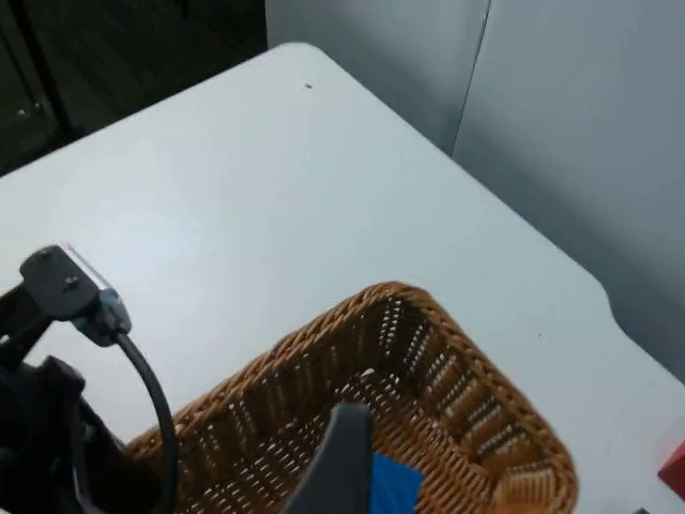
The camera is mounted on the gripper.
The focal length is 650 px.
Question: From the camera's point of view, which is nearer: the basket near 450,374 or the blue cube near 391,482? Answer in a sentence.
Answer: It looks like the blue cube is nearer.

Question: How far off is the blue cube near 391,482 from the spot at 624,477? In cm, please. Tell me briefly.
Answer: 27.5 centimetres or so.

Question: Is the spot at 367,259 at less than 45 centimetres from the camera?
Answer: no

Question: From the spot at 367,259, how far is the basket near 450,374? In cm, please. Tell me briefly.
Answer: Looks like 18.9 centimetres.

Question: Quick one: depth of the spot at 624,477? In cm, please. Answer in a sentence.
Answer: That's 54.7 centimetres.

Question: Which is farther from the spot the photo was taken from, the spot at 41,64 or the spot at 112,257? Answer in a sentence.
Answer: I think the spot at 41,64.

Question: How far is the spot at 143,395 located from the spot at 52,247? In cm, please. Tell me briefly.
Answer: 25.8 centimetres or so.

